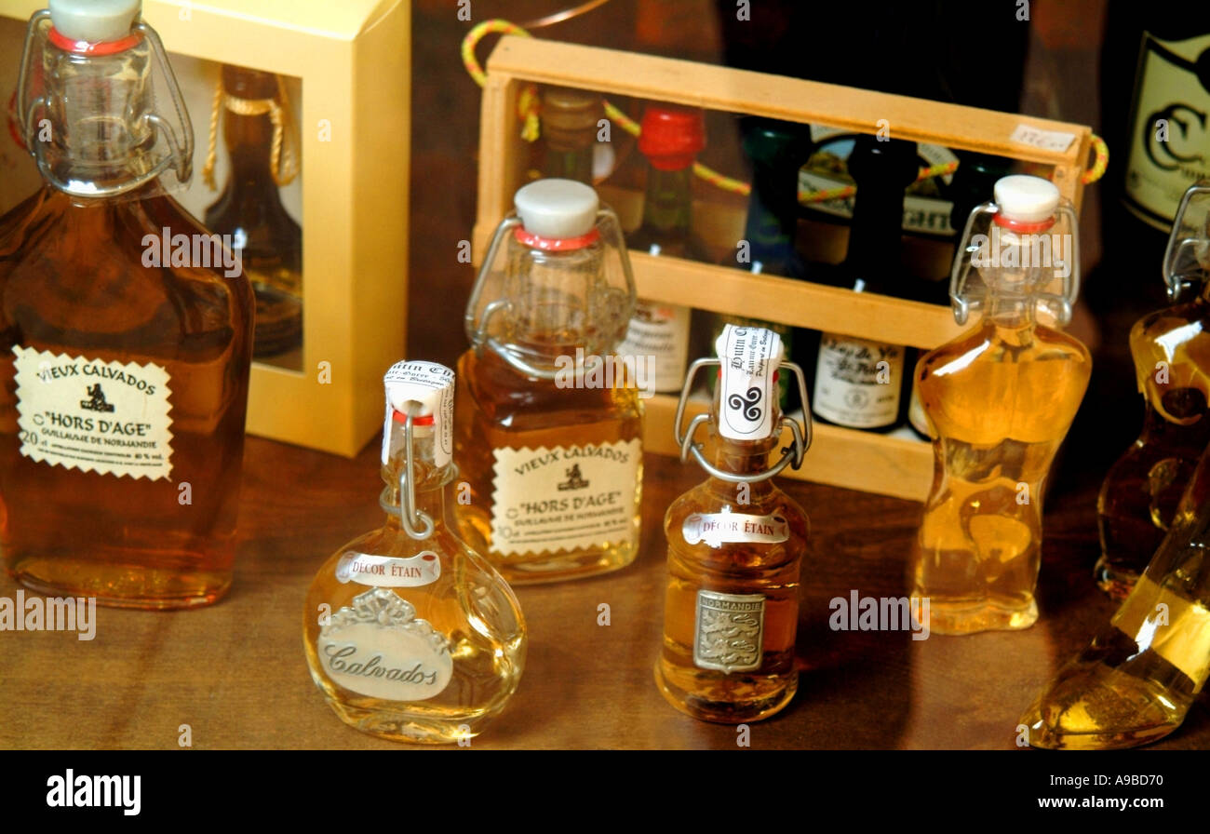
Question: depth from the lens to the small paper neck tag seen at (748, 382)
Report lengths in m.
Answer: 0.663

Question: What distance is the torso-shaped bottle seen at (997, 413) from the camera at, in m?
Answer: 0.723

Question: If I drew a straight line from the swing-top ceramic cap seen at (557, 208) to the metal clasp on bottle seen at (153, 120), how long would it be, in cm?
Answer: 12.5

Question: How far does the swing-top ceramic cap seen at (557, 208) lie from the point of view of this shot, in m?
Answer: 0.704

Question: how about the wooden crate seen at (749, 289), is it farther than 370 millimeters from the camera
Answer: yes

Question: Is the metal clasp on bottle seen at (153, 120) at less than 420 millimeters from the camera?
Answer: no

